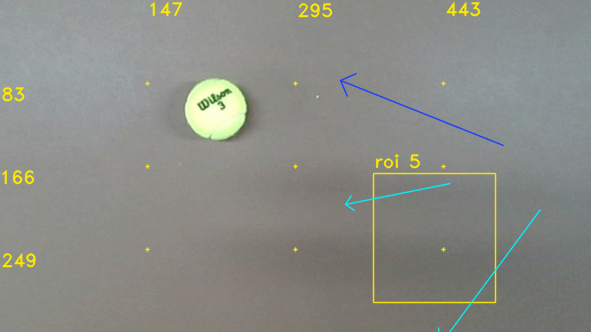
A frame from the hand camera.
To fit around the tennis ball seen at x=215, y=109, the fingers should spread 7 centimetres.
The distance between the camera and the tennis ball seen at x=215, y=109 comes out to 57 centimetres.
